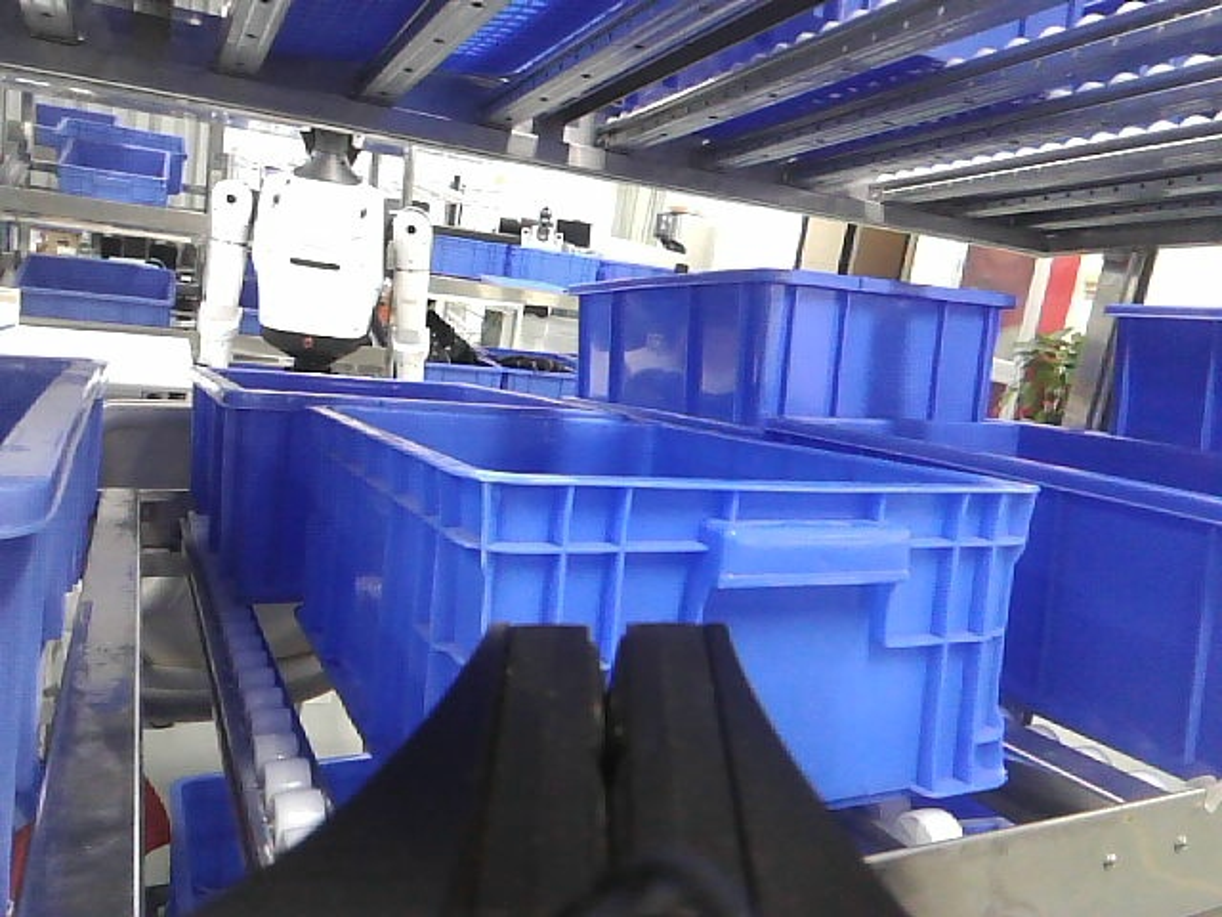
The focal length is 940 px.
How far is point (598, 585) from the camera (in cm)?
39.4
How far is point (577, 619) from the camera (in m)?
0.389
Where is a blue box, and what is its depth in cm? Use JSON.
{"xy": [764, 575], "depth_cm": 41.0}
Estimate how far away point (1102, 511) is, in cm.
60.8
